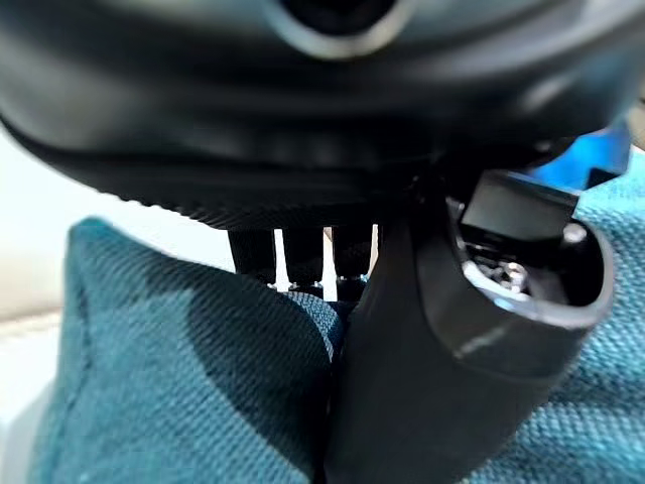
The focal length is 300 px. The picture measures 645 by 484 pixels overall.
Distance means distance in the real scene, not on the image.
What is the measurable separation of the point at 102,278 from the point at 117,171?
0.030m

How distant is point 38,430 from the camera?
68 mm

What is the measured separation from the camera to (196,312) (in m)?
0.071

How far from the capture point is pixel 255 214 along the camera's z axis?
7.6 centimetres

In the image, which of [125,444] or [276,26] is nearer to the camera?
[276,26]

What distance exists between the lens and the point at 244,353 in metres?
0.071

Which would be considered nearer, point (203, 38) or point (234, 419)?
point (203, 38)

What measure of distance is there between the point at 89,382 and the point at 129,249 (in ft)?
0.100

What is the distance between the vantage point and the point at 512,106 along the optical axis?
49 millimetres

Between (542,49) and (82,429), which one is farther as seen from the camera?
(82,429)

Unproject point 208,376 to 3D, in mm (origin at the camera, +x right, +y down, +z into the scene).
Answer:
(-27, 26, 65)

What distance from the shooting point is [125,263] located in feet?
0.244

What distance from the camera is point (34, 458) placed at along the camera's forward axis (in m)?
0.066

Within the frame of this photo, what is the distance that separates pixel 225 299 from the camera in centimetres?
7.5

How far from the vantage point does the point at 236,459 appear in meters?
0.061

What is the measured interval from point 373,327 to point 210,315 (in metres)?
0.038

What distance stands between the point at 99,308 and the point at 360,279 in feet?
0.324

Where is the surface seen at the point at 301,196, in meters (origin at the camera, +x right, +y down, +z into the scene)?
(-0.007, -0.012, 0.064)

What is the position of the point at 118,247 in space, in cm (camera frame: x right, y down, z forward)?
(-5.5, -0.2, 7.6)

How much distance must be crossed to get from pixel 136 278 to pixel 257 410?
0.138ft

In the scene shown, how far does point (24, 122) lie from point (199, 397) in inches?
2.26
